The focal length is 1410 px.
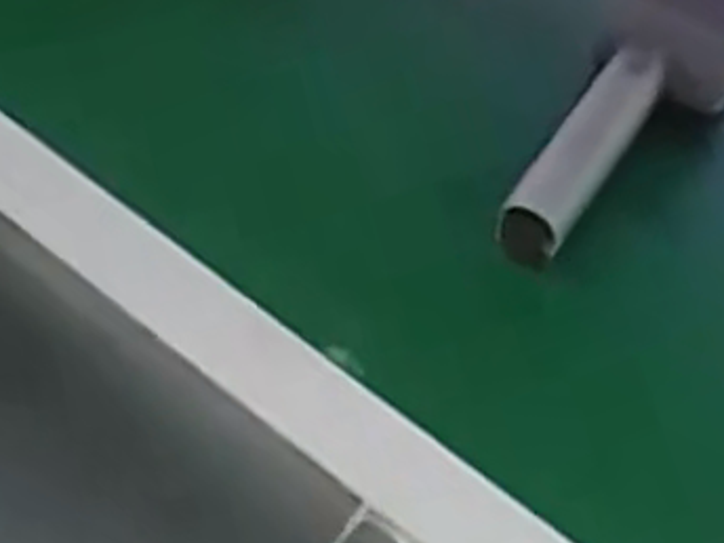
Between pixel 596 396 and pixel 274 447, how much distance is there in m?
0.17

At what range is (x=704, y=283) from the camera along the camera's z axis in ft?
1.97

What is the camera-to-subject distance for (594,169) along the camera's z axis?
550 millimetres

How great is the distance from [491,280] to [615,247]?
0.175 feet

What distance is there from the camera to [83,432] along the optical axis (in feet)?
1.68

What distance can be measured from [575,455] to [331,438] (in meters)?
0.17

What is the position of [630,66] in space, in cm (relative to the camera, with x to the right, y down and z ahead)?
(10.7, -8.2, 56.6)

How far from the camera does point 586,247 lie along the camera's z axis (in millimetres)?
577

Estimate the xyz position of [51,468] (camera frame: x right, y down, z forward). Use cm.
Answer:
(-11.4, 7.2, 51.7)

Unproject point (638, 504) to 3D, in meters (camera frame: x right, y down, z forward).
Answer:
(0.120, 0.101, 0.634)

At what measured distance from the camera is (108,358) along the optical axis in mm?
501

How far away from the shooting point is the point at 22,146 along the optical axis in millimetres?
551

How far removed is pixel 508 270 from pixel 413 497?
0.14 metres

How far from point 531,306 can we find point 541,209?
0.202 ft

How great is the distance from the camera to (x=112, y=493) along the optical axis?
0.51 m

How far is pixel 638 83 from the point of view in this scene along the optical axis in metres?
0.57

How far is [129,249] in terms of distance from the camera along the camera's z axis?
529 mm
